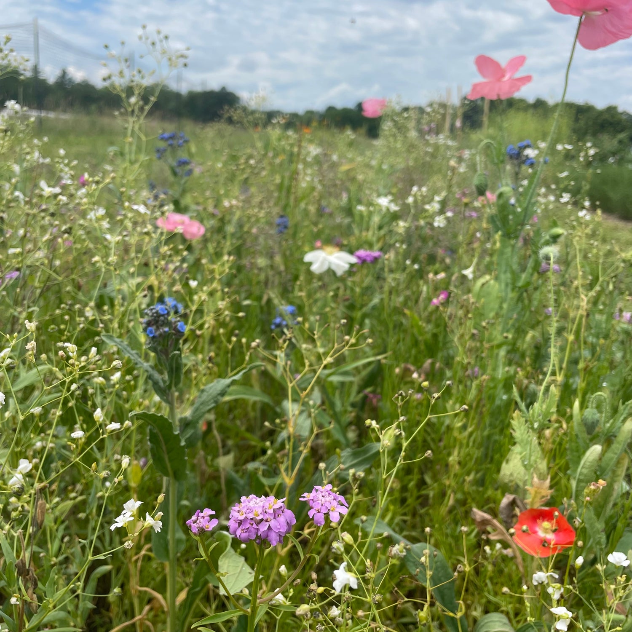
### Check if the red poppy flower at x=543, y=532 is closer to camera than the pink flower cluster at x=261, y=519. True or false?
false

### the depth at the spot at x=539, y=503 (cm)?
68.0 centimeters

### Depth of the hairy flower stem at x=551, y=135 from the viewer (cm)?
79.7 centimeters

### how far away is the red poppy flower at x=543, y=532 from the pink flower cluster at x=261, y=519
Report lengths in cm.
28.6 centimeters

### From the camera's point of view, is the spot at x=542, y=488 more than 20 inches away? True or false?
true

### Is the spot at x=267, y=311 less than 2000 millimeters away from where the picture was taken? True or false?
true

